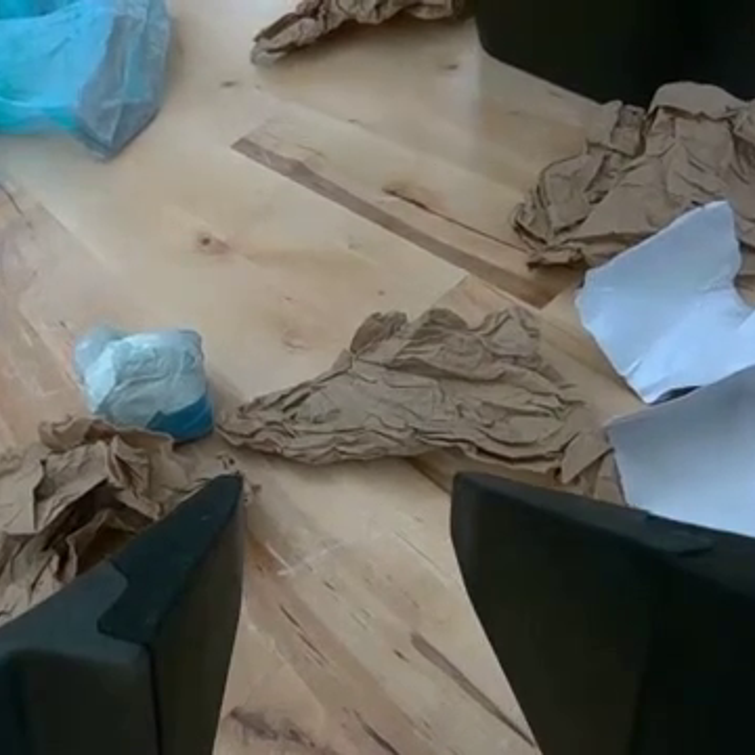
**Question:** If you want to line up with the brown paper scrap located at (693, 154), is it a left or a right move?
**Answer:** I'm going with right.

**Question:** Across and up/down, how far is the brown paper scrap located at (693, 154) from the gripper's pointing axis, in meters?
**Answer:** The in-plane displacement from the gripper axis to the brown paper scrap located at (693, 154) amounts to 0.122 meters to the right and 0.048 meters up.

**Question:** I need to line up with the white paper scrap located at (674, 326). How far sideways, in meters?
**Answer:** 0.105 meters to the right to line up with the white paper scrap located at (674, 326).

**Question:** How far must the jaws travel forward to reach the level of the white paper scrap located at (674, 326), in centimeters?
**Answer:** Approx. 9.9 centimeters.

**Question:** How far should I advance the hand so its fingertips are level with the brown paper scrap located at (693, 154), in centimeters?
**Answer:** I'd say 13.6 centimeters.

